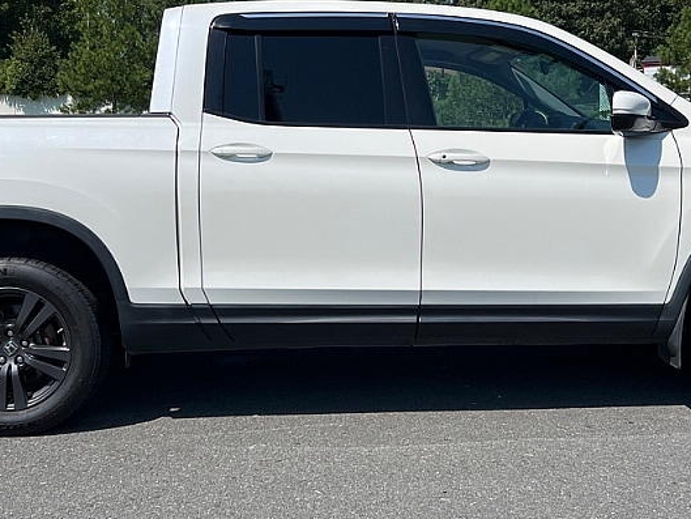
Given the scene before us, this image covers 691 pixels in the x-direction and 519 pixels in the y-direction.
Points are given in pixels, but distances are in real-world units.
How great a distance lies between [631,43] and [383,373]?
73.0 meters

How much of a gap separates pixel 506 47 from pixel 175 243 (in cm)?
186

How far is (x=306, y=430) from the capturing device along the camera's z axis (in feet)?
15.0

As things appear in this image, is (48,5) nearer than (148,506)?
No

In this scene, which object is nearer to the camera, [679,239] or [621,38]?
[679,239]

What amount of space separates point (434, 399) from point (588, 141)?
1.55 m

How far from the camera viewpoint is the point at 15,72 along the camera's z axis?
5909 cm

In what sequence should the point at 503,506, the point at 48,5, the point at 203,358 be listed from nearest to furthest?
the point at 503,506 → the point at 203,358 → the point at 48,5

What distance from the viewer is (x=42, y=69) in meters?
59.0

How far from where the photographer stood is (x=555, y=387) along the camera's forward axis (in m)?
5.24

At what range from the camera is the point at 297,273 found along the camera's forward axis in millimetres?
4411

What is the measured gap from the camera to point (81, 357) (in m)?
4.44

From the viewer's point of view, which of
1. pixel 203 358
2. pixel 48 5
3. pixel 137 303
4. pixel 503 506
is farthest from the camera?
pixel 48 5

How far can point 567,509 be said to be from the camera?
11.9 feet

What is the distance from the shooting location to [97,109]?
2903 cm

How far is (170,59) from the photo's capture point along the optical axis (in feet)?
14.9

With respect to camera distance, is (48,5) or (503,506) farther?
(48,5)

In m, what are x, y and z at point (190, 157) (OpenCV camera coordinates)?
(-0.70, -0.46, 4.32)

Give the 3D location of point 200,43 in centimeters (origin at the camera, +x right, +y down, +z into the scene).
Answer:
(-69, -103, 451)

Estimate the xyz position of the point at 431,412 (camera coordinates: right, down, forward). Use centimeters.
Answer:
(43, 76, 483)

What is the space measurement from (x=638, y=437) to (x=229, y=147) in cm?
229

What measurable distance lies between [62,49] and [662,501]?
210 feet

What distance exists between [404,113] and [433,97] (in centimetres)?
18
